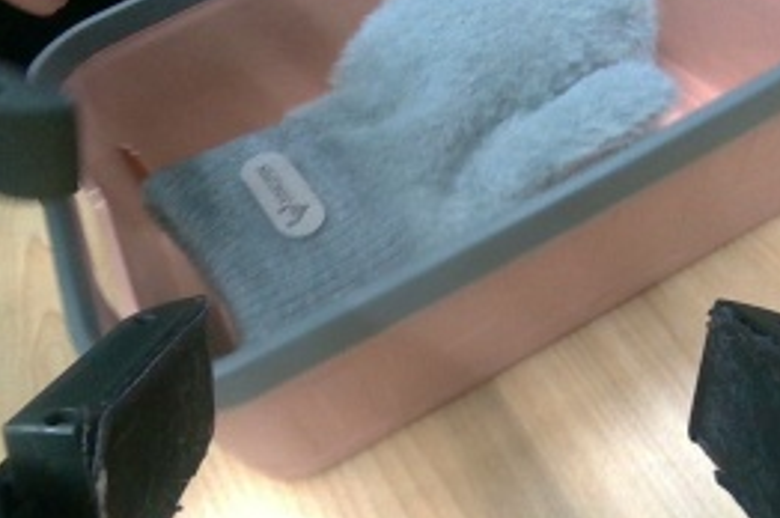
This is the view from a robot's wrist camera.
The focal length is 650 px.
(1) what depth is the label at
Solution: 202 mm
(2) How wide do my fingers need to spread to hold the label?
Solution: 17 mm
